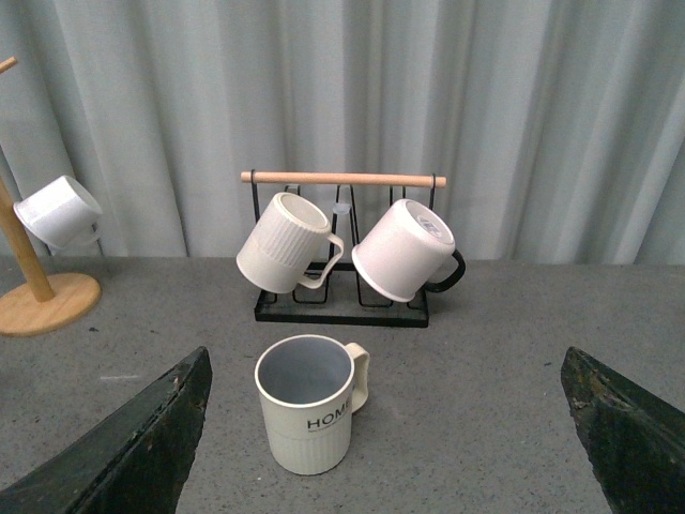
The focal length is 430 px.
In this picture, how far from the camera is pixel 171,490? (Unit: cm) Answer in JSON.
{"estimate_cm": 8}
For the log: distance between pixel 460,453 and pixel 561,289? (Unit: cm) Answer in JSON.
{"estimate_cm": 35}
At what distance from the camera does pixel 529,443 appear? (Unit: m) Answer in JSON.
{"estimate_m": 0.40}
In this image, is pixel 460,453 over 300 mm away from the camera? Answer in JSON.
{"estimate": true}
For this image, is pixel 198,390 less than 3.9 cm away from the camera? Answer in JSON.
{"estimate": false}
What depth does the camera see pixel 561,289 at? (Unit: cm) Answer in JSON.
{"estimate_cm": 63}
